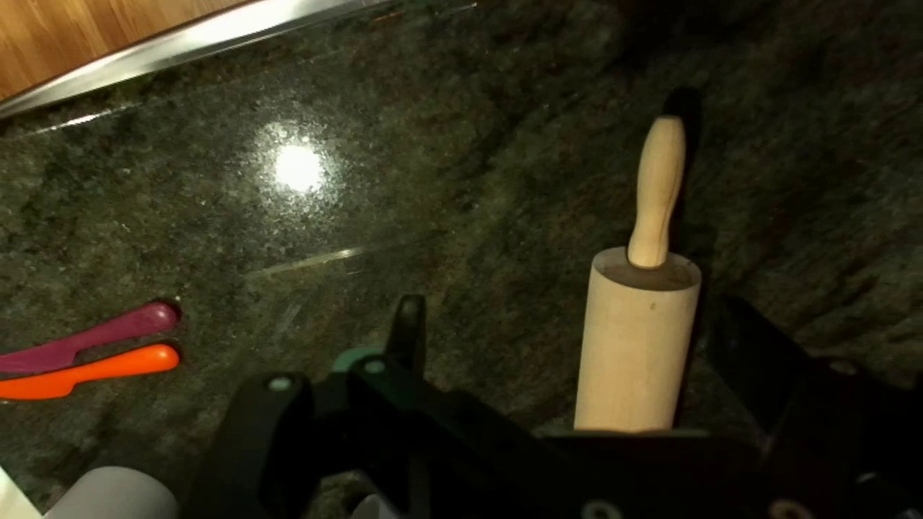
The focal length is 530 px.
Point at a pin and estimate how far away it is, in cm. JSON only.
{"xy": [638, 346], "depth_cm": 30.8}
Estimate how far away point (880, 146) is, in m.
0.31
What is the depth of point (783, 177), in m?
0.32
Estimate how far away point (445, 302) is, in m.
0.37
